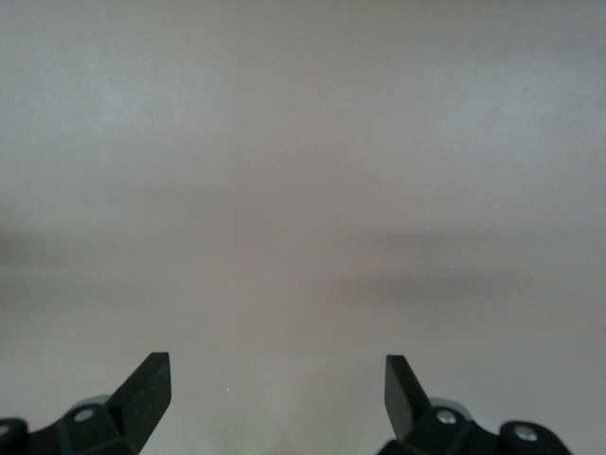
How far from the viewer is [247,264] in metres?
0.574

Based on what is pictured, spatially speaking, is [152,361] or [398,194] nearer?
[152,361]

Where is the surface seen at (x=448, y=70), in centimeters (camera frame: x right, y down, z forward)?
(20.9, -23.1, 53.2)

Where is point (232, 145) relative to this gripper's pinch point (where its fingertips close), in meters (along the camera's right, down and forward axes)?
(-0.096, -0.182, 0.372)

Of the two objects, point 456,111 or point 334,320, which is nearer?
point 456,111

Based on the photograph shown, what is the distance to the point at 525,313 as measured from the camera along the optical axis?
619 millimetres

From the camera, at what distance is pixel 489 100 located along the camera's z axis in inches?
21.41

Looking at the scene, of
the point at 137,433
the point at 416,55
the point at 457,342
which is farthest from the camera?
the point at 457,342

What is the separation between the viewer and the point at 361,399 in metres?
0.635

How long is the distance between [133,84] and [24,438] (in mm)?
510

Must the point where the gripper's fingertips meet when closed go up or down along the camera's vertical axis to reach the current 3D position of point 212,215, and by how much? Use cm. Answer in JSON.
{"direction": "up", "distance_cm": 8.0}

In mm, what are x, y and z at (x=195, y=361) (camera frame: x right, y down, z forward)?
(-182, 219, 604)

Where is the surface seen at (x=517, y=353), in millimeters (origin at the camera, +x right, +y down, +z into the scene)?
(370, 216, 633)

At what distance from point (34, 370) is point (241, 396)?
1.107 feet

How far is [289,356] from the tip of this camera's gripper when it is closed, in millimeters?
474

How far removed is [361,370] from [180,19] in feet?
1.981

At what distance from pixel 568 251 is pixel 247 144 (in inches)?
21.59

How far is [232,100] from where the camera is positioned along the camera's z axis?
523mm

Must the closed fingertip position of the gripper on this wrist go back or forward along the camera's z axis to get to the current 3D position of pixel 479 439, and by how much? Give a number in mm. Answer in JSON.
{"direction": "back", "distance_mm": 63}

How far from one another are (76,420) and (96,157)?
51.3 centimetres

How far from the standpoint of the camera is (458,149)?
55.7cm

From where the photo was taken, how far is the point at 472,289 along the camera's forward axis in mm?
605

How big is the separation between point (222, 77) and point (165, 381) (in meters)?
0.465

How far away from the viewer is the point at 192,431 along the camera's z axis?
630mm

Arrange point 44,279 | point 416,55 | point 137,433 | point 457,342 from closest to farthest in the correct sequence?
point 137,433 < point 416,55 < point 44,279 < point 457,342

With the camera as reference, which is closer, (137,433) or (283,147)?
(137,433)

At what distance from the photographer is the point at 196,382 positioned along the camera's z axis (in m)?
0.612
